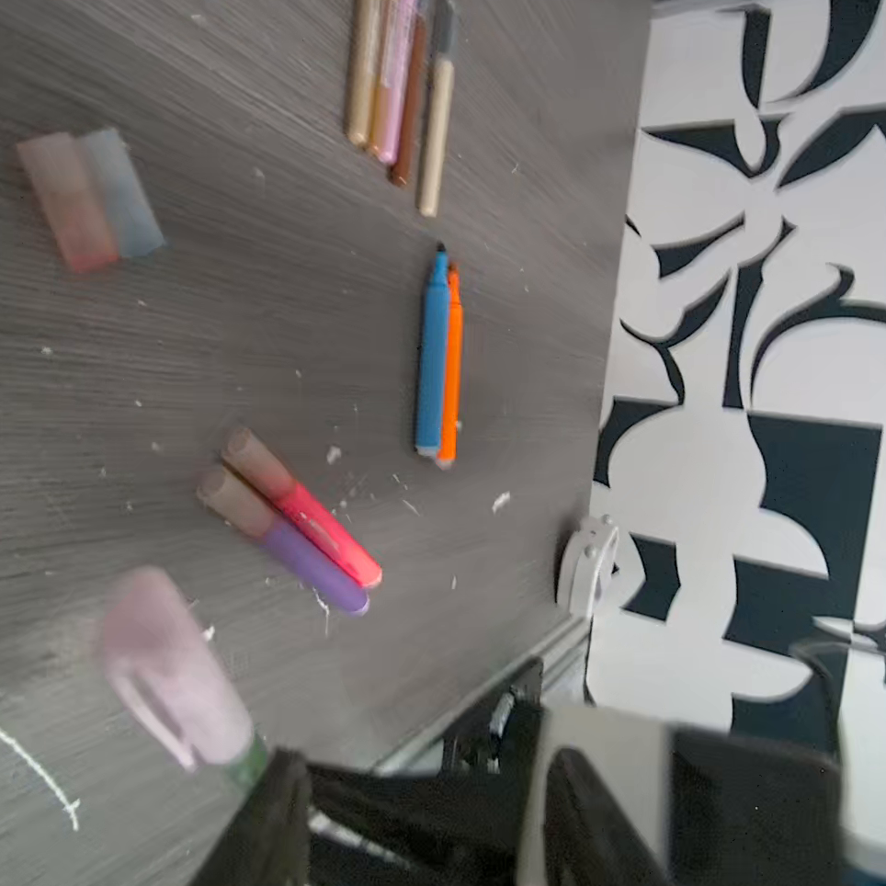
Input: How far does the hand need to go straight ahead to be even with the orange marker near (457, 316) (millimetres)? Number only.
Output: 323
Input: How far in front of the tool tip does the purple pen near (224, 489) sit along the gripper's axis, ignoring sideways offset (millimetres)? Number only.
Output: 156
Input: Does the end effector need a leftward or rightward shift to align with the purple pen near (224, 489)?
Output: left
Input: Tell me whether the orange marker near (457, 316) is left or right of the end effector.
Output: right
